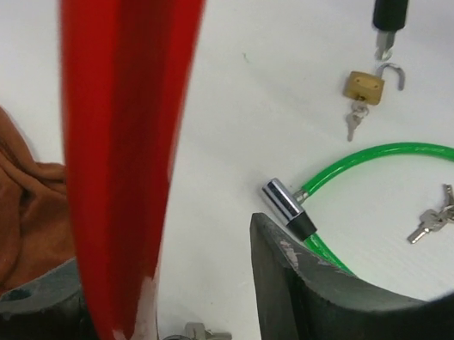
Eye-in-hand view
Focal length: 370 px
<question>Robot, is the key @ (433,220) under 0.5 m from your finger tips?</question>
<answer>Yes</answer>
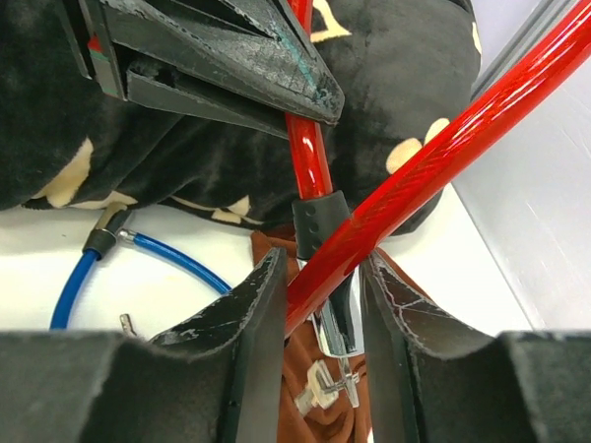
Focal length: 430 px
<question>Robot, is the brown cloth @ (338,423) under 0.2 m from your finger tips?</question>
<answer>No</answer>
